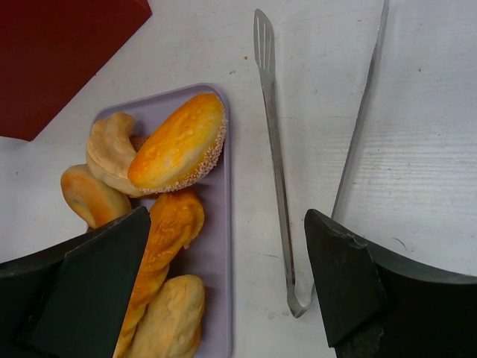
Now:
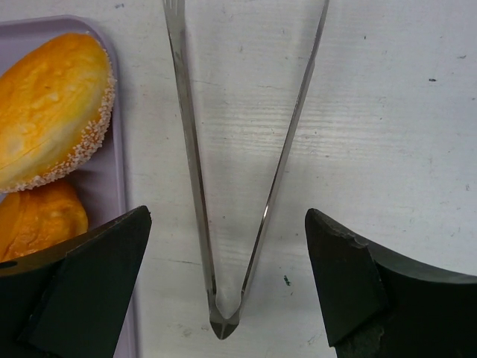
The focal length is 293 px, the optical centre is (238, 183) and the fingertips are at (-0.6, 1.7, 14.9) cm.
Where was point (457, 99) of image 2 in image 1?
out of view
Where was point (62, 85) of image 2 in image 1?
[195, 125]
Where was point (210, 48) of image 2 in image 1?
[293, 93]
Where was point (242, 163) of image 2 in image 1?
[317, 177]
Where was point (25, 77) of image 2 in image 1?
[175, 121]
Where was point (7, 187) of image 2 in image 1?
[161, 188]
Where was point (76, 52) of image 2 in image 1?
[204, 104]
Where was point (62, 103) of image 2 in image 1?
[194, 136]
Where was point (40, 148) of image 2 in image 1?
[180, 163]
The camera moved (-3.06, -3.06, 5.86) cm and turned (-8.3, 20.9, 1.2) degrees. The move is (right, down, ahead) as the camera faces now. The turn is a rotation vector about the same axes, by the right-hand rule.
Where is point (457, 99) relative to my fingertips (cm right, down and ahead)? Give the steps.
In image 1: out of view, so can't triangulate
Depth ~ 18.6 cm
Right of the camera ~ 14.1 cm
Down from the camera ~ -5.4 cm
Offset = (right, down, depth) - fingertips = (14.1, -5.4, 18.6) - (-0.6, 1.7, 14.9) = (14.7, -7.1, 3.7) cm
If I closed now, would that point be between the fingertips? no
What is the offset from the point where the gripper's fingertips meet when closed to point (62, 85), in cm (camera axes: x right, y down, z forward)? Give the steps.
In image 1: (195, 125)
Lens distortion: small
Without the rotation = (195, 125) rotated by (8.3, -20.9, -1.2) degrees = (67, 70)
Shift in y = 70 - 85 = -15 px
Pixels from centre = 70 - 183 = -113 px
Depth = (focal length * move down - pixels from centre * move ahead) / shift = (293 * (-3.06) - (-113) * 5.86) / (-15) = (-896.58 - (-662.18)) / (-15) = -234.4 / (-15) = 15.6 cm
Right of the camera ~ -9.5 cm
Down from the camera ~ -5.3 cm
Offset = (right, down, depth) - fingertips = (-9.5, -5.3, 15.6) - (-0.6, 1.7, 14.9) = (-8.9, -7.0, 0.7) cm
If I closed now, would that point be between the fingertips? no
